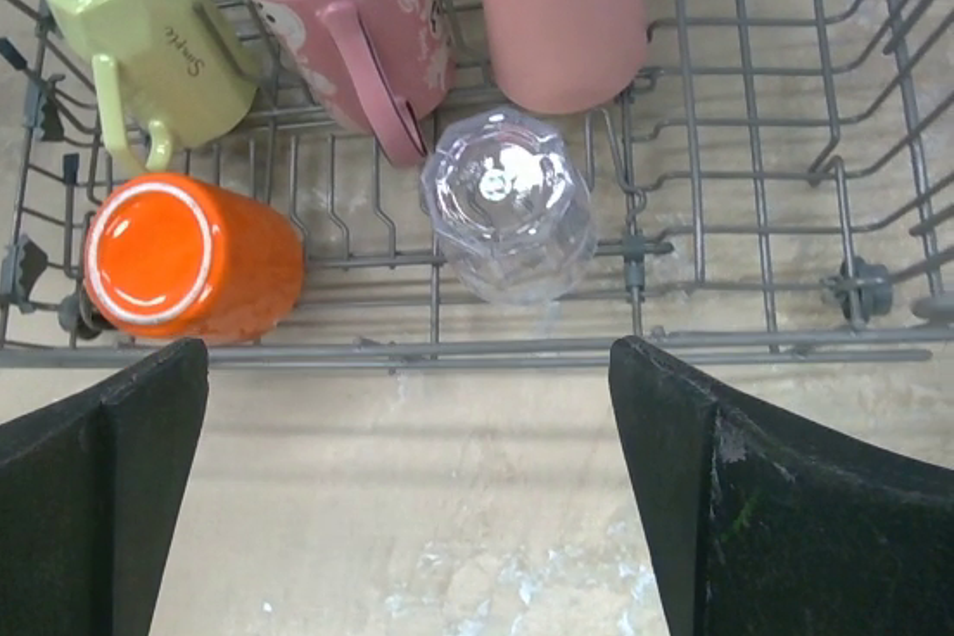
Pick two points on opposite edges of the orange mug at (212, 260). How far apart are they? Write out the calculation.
True size ≈ 11.5 cm
Endpoints: (85, 249), (304, 268)
Apparent size = √((304 − 85)² + (268 − 249)²) = 220 px
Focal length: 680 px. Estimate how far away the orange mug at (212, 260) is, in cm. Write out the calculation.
Distance from the camera = focal length × true size ÷ apparent size = 680 × 11.5 ÷ 220 = 35.5 cm
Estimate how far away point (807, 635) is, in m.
0.08
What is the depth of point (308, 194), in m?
0.46
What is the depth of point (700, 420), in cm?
10.2
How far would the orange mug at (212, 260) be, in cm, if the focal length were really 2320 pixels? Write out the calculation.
Distance from the camera = focal length × true size ÷ apparent size = 2320 × 11.5 ÷ 220 = 121.3 cm
